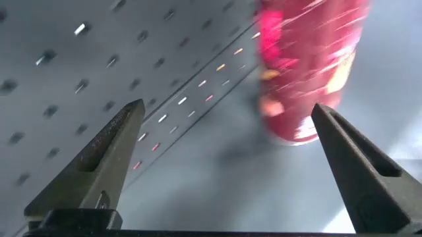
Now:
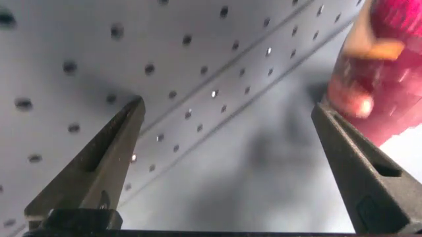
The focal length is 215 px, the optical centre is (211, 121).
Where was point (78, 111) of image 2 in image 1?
[87, 114]
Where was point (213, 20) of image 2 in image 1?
[179, 46]
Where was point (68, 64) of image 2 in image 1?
[83, 81]
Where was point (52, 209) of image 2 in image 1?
on the gripper
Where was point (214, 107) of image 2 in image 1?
[186, 110]
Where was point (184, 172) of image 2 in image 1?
[167, 164]
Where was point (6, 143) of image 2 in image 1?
[38, 139]
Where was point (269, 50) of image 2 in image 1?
[223, 64]
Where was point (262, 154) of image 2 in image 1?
[227, 143]
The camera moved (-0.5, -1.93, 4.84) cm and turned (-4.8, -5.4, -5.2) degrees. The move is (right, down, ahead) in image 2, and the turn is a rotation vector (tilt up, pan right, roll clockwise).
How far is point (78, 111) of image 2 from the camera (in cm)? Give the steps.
Match in image 1: (87, 114)
Lens distortion: small
With the camera's turn undone = (87, 114) rotated by (4.8, 5.4, 5.2) degrees = (114, 87)
Parallax in x = 114 − 78 = 36 px
Pixels from centre = 114 − 211 = -97 px
Depth = (focal length × move right − pixels from centre × move ahead) / parallax = (215 × (-0.5) − (-97) × 4.84) / 36 = (-107.5 − (-469.48)) / 36 = 361.98 / 36 = 10.1 cm
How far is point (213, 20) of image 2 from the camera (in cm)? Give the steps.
Match in image 1: (179, 46)
Lens distortion: small
With the camera's turn undone = (179, 46) rotated by (4.8, 5.4, 5.2) degrees = (207, 24)
Parallax in x = 207 − 213 = -6 px, too small to triangulate
Depth by eye ≈ 11.1 cm
